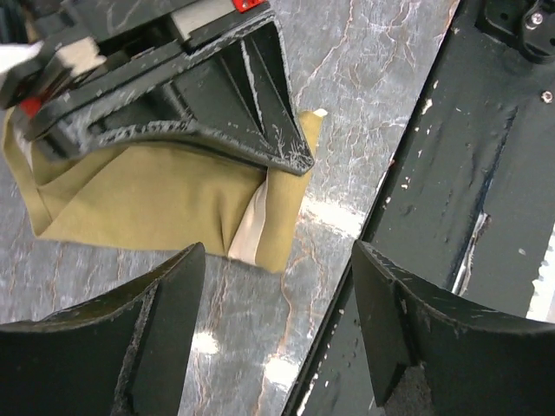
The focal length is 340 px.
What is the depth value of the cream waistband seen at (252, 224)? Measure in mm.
Roughly 192 mm.
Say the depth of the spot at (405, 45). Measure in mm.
Roughly 236 mm.
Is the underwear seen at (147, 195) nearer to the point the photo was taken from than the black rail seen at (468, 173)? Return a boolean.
True
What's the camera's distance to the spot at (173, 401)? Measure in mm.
Roughly 107 mm.
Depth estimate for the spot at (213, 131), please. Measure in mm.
Roughly 135 mm.
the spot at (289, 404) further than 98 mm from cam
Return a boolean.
True
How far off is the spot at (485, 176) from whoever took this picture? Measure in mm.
Roughly 228 mm.
